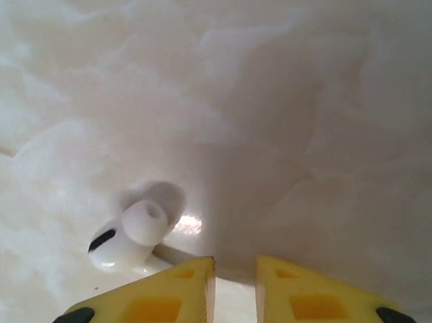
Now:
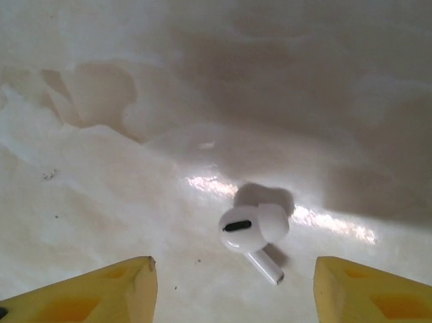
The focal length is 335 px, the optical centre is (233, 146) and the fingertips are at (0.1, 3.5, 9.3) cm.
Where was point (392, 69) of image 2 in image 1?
[231, 18]
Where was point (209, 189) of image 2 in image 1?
[85, 197]
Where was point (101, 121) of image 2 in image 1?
out of view
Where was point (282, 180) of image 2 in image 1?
[153, 171]
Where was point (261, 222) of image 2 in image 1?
[127, 227]
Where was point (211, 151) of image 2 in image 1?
[78, 152]
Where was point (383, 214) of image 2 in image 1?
[272, 196]
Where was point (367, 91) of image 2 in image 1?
[212, 50]
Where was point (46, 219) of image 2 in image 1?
out of view
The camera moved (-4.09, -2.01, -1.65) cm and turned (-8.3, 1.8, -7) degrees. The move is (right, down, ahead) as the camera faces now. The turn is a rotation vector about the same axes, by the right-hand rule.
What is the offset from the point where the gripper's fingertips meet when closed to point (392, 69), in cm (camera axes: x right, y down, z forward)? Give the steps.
Match in image 1: (231, 18)
Lens distortion: small
Corrected for the turn = (231, 18) rotated by (8.3, -1.8, 7) degrees = (240, -41)
Disparity in x = 240 - 392 = -152 px
Pixels from centre = 240 - 233 = 7 px
Depth = (focal length × move right - pixels from centre × move ahead) / disparity = (335 × (-4.09) - 7 × (-1.65)) / (-152) = (-1370.15 - (-11.55)) / (-152) = -1358.6 / (-152) = 8.9 cm
Right of the camera = (x - centre x) × depth / focal length = (392 - 233) × 8.9 / 335 = 4.2 cm
Down from the camera = (y - centre y) × depth / focal length = (69 - 146) × 8.9 / 335 = -2.0 cm
From the fingertips = (right, down, depth) - fingertips = (4.2, -2.0, 8.9) - (0.1, 3.5, 9.3) = (4.1, -5.5, -0.4) cm
Between the fingers? no
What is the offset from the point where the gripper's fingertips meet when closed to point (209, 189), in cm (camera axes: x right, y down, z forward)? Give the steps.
Match in image 1: (85, 197)
Lens distortion: small
Corrected for the turn = (85, 197) rotated by (8.3, -1.8, 7) degrees = (71, 129)
Disparity in x = 71 - 209 = -138 px
Pixels from centre = 71 - 233 = -162 px
Depth = (focal length × move right - pixels from centre × move ahead) / disparity = (335 × (-4.09) - (-162) × (-1.65)) / (-138) = (-1370.15 - 267.3) / (-138) = -1637.45 / (-138) = 11.9 cm
Right of the camera = (x - centre x) × depth / focal length = (209 - 233) × 11.9 / 335 = -0.9 cm
Down from the camera = (y - centre y) × depth / focal length = (189 - 146) × 11.9 / 335 = 1.5 cm
From the fingertips = (right, down, depth) - fingertips = (-0.9, 1.5, 11.9) - (0.1, 3.5, 9.3) = (-1.0, -2.0, 2.6) cm
Between the fingers? no
